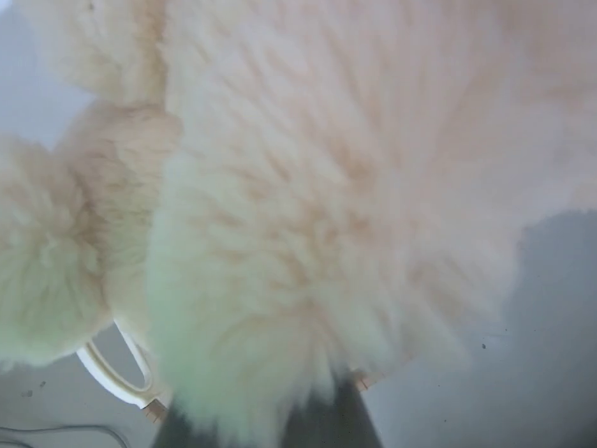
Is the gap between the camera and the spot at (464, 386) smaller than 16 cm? no
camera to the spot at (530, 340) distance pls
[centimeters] About 34.0 cm.
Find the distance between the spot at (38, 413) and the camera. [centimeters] Looks like 38.6 cm.
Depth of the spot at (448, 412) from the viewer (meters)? About 0.347 m.
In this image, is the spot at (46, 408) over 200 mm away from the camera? yes
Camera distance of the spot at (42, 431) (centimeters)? Somewhere near 38.5 cm.
